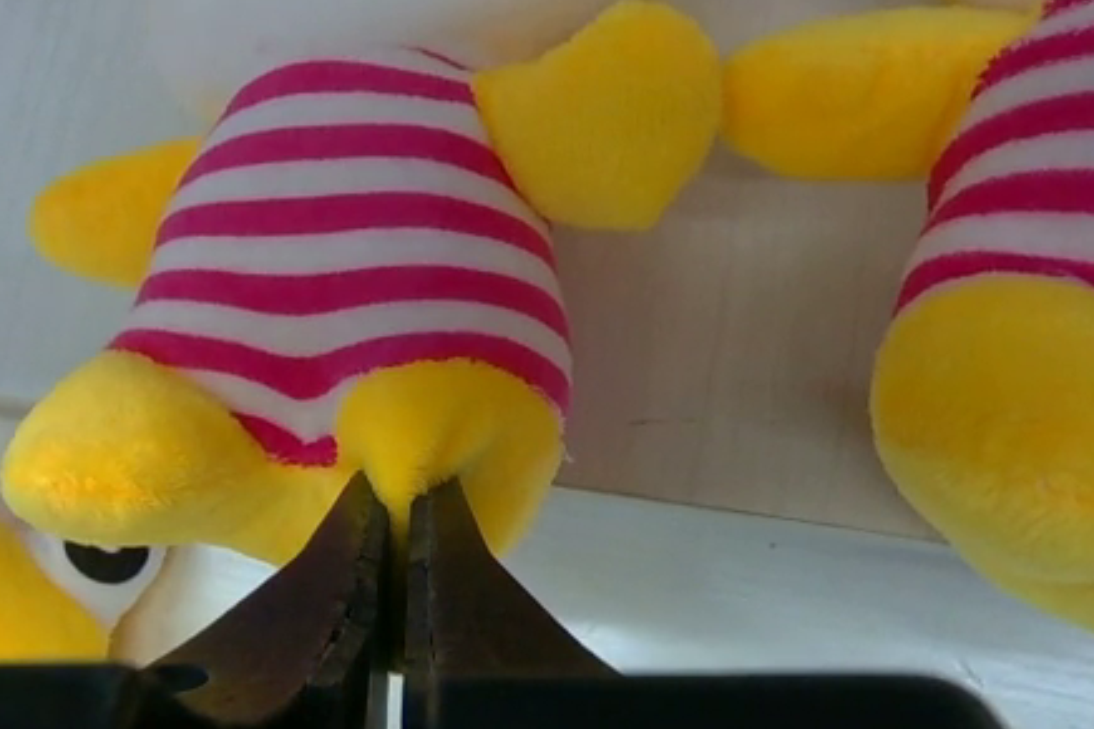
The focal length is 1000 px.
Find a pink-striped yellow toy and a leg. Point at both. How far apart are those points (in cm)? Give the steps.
Pink-striped yellow toy: at (1060, 358), depth ~ 10.4 cm
Leg: at (1049, 426), depth ~ 10.2 cm
Difference across the image ~ 0.8 cm
Depth difference = 10.4 - 10.2 = 0.2 cm
Straight-line distance = sqrt(difference across the image**2 + depth difference**2) = sqrt(0.8**2 + 0.2**2) = 0.8 cm
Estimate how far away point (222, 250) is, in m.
0.158
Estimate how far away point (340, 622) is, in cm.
8.8
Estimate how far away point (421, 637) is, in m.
0.085
